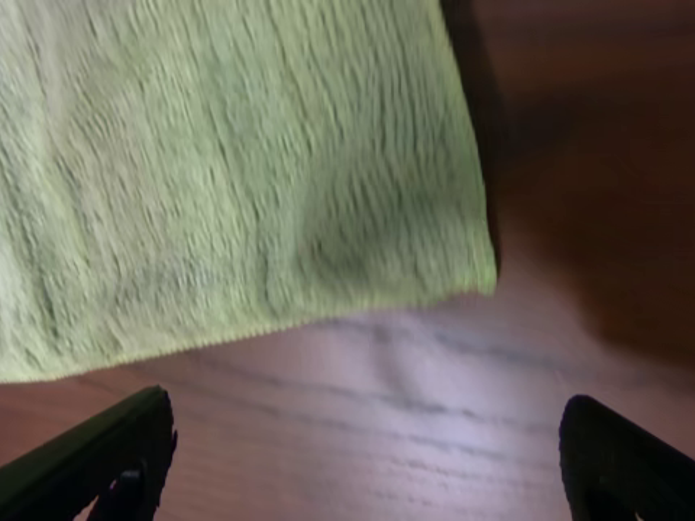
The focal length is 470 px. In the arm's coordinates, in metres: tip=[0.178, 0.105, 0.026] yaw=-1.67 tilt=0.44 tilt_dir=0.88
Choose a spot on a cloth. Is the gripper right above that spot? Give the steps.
Cloth: at (191, 167)
Going straight down, the gripper lands at: (414, 361)
Error right in the picture ≈ -0.073 m
Error up in the picture ≈ 0.052 m
Picture right, in the arm's axes = (cos(yaw), sin(yaw)) = (cos(-1.67), sin(-1.67)) = (-0.099, -0.995)
Picture up, in the arm's axes = (-sin(yaw), cos(yaw)) = (0.995, -0.099)
Move = error right × picture right + error up × picture up = -0.073 × (-0.099, -0.995) + 0.052 × (0.995, -0.099) = (0.059, 0.067) m
Target = tip + move = (0.178, 0.105) + (0.059, 0.067) = (0.237, 0.172) m
Distance to move = √(0.059² + 0.067²) = 0.089 m
Lined up (within 0.02 m)? 0.089 ≥ 0.02, so no
